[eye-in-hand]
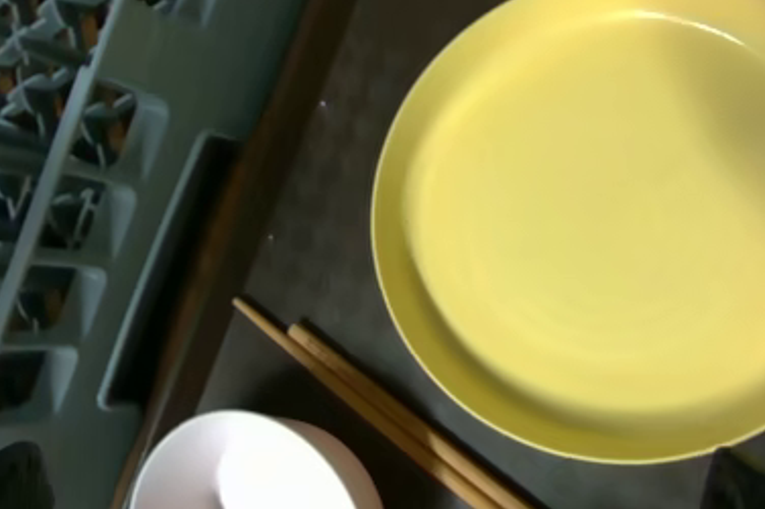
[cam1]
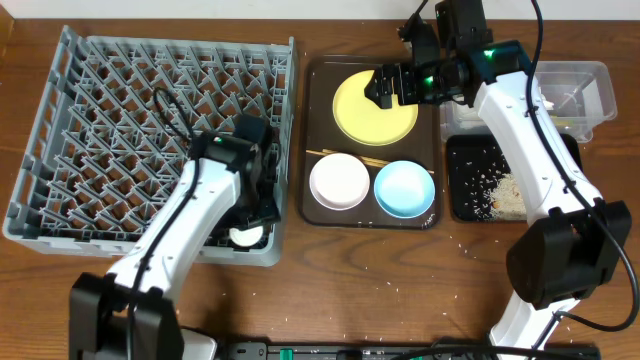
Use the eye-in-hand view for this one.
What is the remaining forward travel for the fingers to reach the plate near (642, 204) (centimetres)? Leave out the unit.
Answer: 17.3
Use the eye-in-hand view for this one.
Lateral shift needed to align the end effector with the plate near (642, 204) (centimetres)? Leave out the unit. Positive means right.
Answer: 10.6
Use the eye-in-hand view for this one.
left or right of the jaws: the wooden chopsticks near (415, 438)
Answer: right
